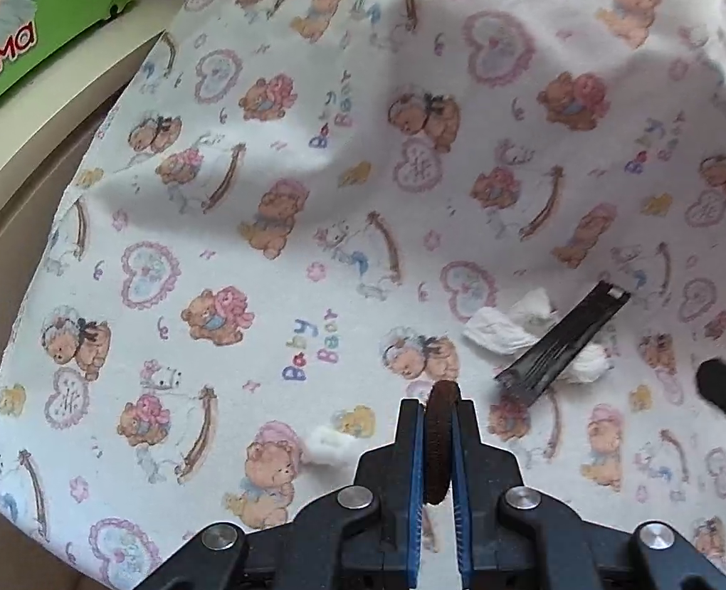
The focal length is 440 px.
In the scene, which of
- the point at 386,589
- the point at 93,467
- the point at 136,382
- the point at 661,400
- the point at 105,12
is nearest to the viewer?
the point at 386,589

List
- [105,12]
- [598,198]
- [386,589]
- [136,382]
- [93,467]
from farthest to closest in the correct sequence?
[105,12], [598,198], [136,382], [93,467], [386,589]

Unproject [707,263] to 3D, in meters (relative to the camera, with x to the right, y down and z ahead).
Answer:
(0.209, -0.020, 0.206)

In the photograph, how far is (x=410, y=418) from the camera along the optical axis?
9.7 centimetres

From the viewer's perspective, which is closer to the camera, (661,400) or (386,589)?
(386,589)

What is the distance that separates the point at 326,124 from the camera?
0.654ft

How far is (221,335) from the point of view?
192mm

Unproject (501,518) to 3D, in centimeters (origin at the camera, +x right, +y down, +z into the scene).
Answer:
(2.3, 3.9, 6.5)

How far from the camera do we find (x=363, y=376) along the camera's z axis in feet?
0.64

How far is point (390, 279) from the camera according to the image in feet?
0.74

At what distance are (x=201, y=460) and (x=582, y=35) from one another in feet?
0.80

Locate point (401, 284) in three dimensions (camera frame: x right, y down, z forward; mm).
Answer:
(20, -6, 225)

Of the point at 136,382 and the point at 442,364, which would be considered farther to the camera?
the point at 442,364

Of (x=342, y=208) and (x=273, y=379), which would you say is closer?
(x=273, y=379)

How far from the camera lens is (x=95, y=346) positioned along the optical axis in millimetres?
174

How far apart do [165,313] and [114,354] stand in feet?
0.10

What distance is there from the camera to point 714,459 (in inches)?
7.83

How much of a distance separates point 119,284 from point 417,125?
163 mm

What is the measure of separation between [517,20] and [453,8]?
2.9cm

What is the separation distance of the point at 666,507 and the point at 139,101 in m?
0.39

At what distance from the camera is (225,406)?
6.90 inches

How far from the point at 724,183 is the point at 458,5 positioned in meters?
0.17

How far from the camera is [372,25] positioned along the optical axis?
17.3 centimetres
